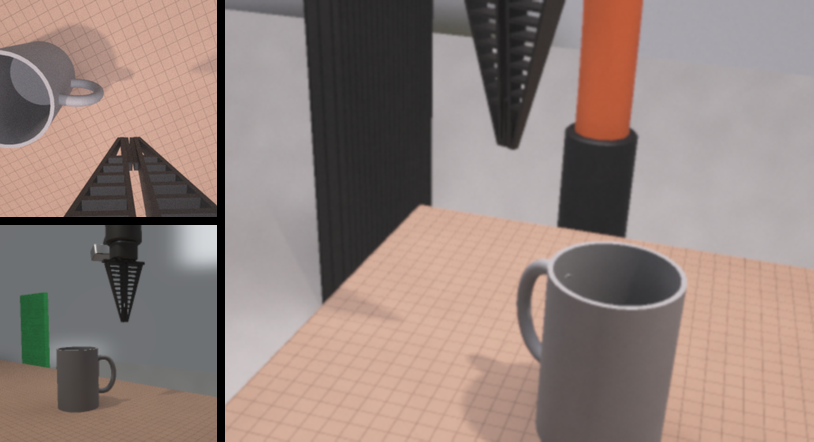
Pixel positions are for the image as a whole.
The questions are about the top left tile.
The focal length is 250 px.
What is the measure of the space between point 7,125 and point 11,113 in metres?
0.026

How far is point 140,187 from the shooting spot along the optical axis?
346mm

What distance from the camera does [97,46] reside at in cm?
28.5

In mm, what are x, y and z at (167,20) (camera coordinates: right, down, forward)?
(66, -99, 274)

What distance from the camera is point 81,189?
0.348 m

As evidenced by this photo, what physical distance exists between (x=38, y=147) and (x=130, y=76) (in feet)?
0.500

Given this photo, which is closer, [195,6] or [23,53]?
[23,53]

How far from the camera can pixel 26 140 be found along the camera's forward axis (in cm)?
20.6

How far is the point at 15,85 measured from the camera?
297mm

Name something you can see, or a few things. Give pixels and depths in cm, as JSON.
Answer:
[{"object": "mug", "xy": [16, 92], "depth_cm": 29.8}]

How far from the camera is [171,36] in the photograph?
280 millimetres

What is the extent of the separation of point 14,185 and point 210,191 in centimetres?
27.6

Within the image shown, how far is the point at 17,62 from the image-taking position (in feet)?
0.947

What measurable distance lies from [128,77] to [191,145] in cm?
12.6

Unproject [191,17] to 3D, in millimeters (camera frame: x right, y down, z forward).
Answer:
(94, -102, 273)

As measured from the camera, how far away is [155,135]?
320 millimetres
